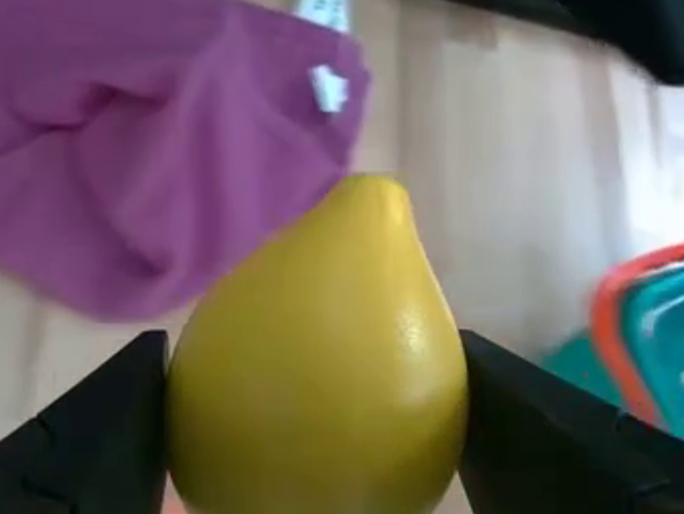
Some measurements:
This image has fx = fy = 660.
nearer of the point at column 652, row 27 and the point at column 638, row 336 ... point at column 652, row 27
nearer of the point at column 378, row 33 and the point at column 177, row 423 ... point at column 177, row 423
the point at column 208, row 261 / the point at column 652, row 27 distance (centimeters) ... 21.9
